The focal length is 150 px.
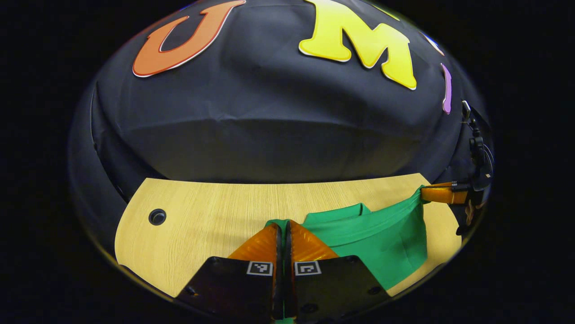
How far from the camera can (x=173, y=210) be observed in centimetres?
22.8

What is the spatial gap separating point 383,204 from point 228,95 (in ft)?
1.497

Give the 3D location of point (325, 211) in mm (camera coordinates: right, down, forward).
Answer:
(82, 112, 282)

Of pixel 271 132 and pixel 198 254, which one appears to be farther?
pixel 271 132

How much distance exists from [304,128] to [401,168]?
407mm

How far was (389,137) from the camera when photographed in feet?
1.044

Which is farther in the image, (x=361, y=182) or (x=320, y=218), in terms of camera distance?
(x=361, y=182)

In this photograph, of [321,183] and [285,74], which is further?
[321,183]

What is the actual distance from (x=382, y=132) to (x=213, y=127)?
0.405 metres

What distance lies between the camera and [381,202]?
30.8 cm

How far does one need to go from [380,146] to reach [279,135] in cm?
27.9

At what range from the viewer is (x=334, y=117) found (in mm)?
276

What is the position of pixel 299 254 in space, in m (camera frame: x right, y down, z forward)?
(0.009, 0.071, 0.082)

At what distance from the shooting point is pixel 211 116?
0.239m

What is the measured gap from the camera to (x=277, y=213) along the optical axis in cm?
27.3

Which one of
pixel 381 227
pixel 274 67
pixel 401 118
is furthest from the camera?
pixel 401 118

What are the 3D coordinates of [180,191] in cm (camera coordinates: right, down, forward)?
(-26.3, 7.6, 28.2)

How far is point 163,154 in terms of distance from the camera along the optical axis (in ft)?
0.843

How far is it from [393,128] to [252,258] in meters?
0.429

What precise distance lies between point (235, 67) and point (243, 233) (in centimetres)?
34.5

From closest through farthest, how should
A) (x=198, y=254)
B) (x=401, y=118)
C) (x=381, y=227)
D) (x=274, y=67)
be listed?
(x=198, y=254)
(x=274, y=67)
(x=381, y=227)
(x=401, y=118)

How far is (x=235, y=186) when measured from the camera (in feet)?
1.073

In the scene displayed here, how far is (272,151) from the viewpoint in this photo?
1.010ft
